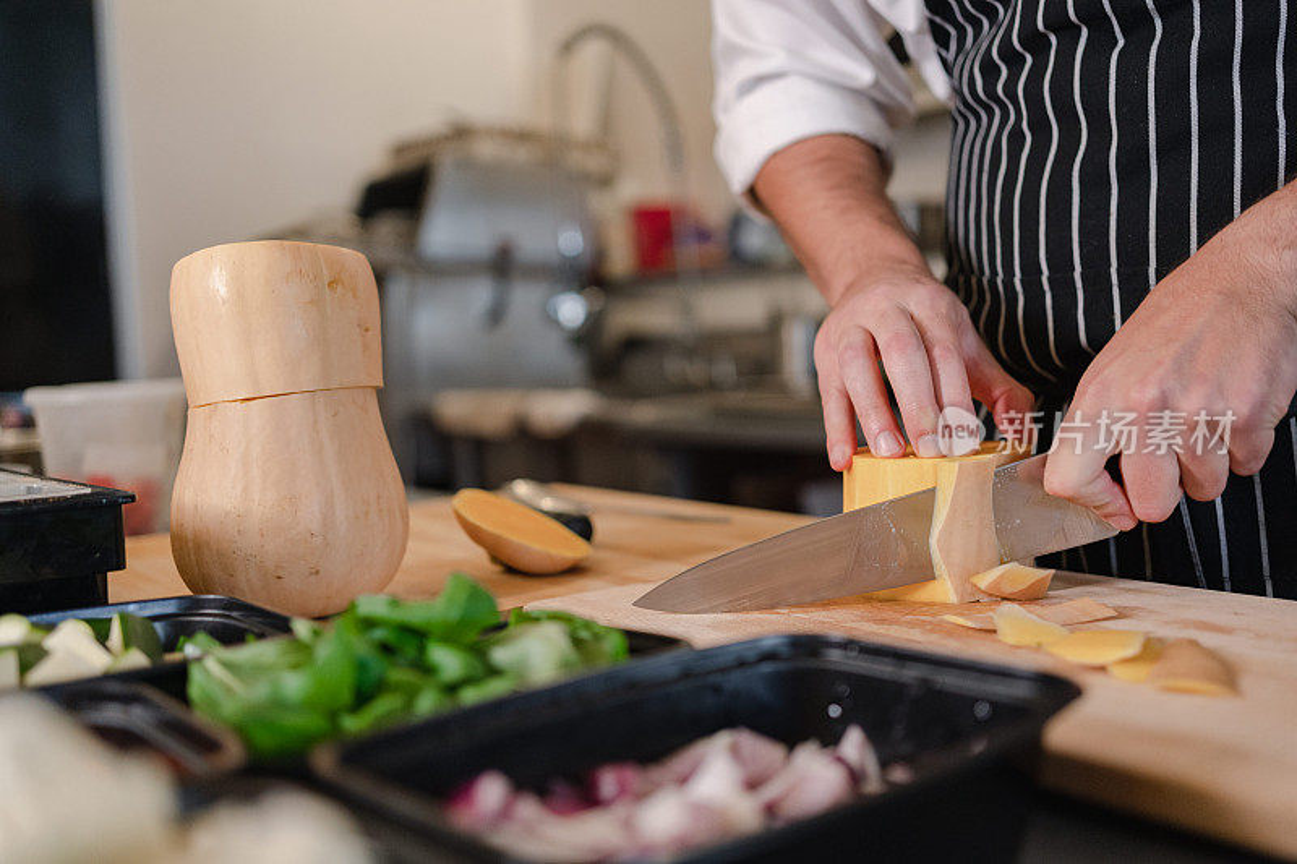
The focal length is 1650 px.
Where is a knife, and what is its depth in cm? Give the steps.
Position in the image: (873, 548)
Edge pixels: (636, 600), (1090, 509)
Apparent span = √((1090 − 636)² + (600 − 509)²) = 463 px
Real span ≈ 24.9 cm
Distance from the camera = focal length × real span ÷ apparent span = 1650 × 24.9 ÷ 463 = 88.7 cm
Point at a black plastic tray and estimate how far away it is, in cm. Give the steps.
Position in the image: (182, 624)
Edge pixels: (33, 621), (286, 621)
Apparent span = 286 − 33 = 253 px
Real span ≈ 11.7 cm
Distance from the camera = focal length × real span ÷ apparent span = 1650 × 11.7 ÷ 253 = 76.3 cm
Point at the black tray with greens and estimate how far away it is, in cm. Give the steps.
Position in the image: (389, 667)
Edge pixels: (190, 701), (676, 642)
Apparent span = √((676 − 190)² + (701 − 642)²) = 490 px
Real span ≈ 19.0 cm
Distance from the camera = focal length × real span ÷ apparent span = 1650 × 19.0 ÷ 490 = 64.0 cm
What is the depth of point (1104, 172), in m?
1.009
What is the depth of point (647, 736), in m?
0.620
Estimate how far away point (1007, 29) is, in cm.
104.8
